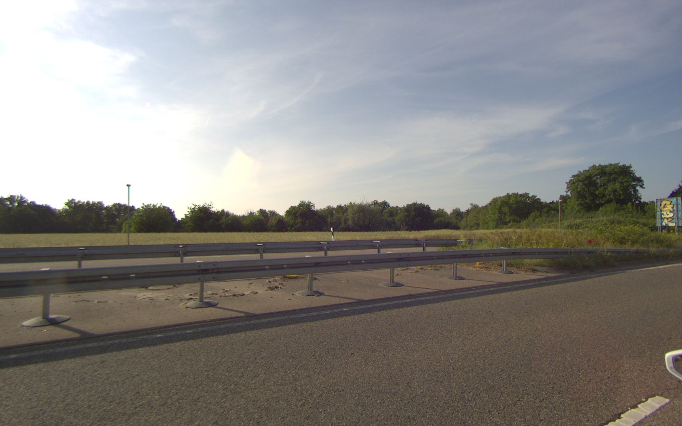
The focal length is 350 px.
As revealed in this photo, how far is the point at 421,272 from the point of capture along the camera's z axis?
9041 mm

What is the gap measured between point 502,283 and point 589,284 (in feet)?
6.50

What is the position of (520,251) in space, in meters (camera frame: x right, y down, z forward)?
(4.96, 0.97, 9.77)

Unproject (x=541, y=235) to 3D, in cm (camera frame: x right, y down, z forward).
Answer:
(665, 64, 1176)

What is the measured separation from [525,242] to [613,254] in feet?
10.2

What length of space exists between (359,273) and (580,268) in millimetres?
6630

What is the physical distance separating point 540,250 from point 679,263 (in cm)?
534

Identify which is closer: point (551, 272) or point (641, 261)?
point (551, 272)

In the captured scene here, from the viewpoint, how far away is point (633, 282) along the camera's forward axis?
26.3 ft

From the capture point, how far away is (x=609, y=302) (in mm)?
6131

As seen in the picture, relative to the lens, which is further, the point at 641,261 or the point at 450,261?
the point at 641,261

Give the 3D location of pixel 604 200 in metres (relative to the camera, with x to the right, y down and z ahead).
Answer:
(59.31, -3.33, 79.42)

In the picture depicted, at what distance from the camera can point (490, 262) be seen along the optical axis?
10654 millimetres

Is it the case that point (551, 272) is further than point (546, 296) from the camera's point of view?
Yes

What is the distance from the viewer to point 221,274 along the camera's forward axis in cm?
560

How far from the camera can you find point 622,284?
781 cm

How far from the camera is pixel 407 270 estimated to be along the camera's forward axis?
9344 millimetres

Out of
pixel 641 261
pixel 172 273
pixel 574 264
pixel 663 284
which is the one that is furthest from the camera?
pixel 641 261

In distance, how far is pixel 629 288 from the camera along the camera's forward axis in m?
7.33

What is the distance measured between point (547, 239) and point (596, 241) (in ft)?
8.10

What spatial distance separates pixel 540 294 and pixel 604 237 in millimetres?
10394

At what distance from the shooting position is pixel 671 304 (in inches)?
239

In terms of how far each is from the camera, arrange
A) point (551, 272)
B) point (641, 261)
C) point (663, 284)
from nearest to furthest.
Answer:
point (663, 284) → point (551, 272) → point (641, 261)
